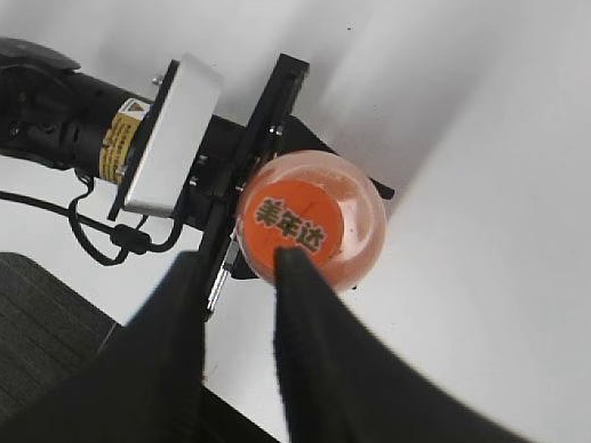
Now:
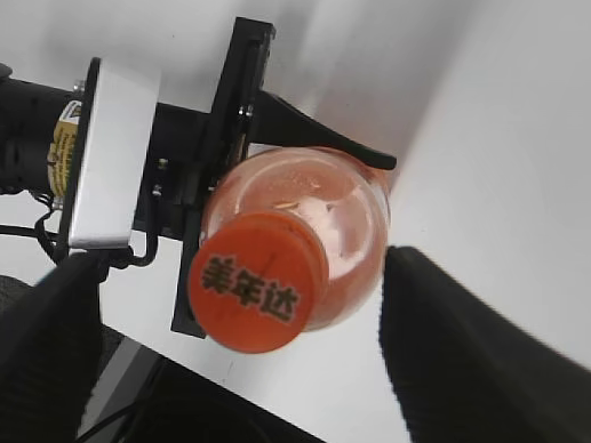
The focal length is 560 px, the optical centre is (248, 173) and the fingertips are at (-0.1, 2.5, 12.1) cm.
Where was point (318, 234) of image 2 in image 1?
[340, 207]
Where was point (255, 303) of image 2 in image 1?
[293, 235]
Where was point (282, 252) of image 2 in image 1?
[318, 202]
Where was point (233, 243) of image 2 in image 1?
[283, 191]
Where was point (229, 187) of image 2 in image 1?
[262, 177]
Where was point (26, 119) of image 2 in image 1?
[91, 106]
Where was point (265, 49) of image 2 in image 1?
[299, 83]
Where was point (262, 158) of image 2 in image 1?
[296, 155]
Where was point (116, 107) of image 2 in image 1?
[185, 101]
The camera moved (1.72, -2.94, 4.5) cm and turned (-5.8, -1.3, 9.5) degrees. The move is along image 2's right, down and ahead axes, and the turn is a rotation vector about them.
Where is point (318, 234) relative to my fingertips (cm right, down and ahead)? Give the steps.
In image 1: (340, 207)
Lens distortion: small
Without the rotation = (340, 207) rotated by (5.8, 1.3, -9.5) degrees = (353, 134)
Parallax in y = 134 - 234 = -100 px
Pixels from centre = 134 - 173 = -39 px
Depth = (focal length * move down - pixels from centre * move ahead) / parallax = (560 * (-2.94) - (-39) * 4.5) / (-100) = (-1646.4 - (-175.5)) / (-100) = -1470.9 / (-100) = 14.7 cm
Right of the camera = (x - centre x) * depth / focal length = (318 - 248) * 14.7 / 560 = 1.8 cm
Down from the camera = (y - centre y) * depth / focal length = (234 - 173) * 14.7 / 560 = 1.6 cm
Offset = (right, down, depth) - fingertips = (1.8, 1.6, 14.7) - (-0.1, 2.5, 12.1) = (1.9, -0.9, 2.6) cm
Between the fingers? no
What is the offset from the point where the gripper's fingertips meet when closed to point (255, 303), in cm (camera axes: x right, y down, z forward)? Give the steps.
In image 1: (293, 235)
Lens distortion: small
Without the rotation = (293, 235) rotated by (5.8, 1.3, -9.5) degrees = (310, 169)
Parallax in y = 169 - 303 = -134 px
Pixels from centre = 169 - 173 = -4 px
Depth = (focal length * move down - pixels from centre * move ahead) / parallax = (560 * (-2.94) - (-4) * 4.5) / (-134) = (-1646.4 - (-18)) / (-134) = -1628.4 / (-134) = 12.2 cm
Right of the camera = (x - centre x) * depth / focal length = (255 - 248) * 12.2 / 560 = 0.2 cm
Down from the camera = (y - centre y) * depth / focal length = (303 - 173) * 12.2 / 560 = 2.8 cm
Offset = (right, down, depth) - fingertips = (0.2, 2.8, 12.2) - (-0.1, 2.5, 12.1) = (0.3, 0.3, 0.1) cm
Between the fingers? yes
